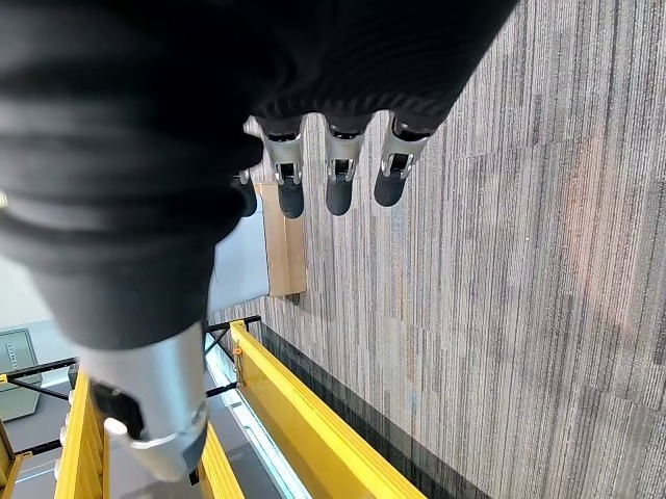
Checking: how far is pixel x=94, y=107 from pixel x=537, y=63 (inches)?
24.9
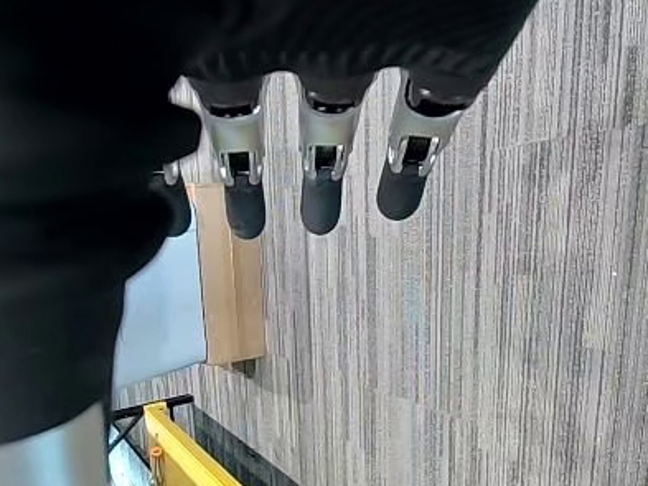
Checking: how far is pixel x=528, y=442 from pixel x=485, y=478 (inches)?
3.9
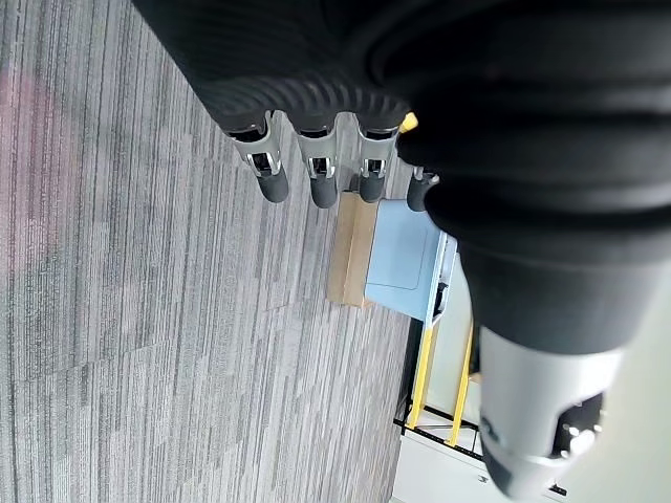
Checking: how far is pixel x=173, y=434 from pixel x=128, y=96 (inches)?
26.7
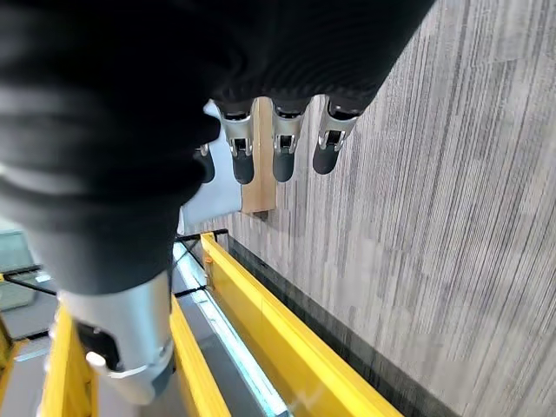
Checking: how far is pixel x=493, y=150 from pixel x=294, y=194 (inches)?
21.6
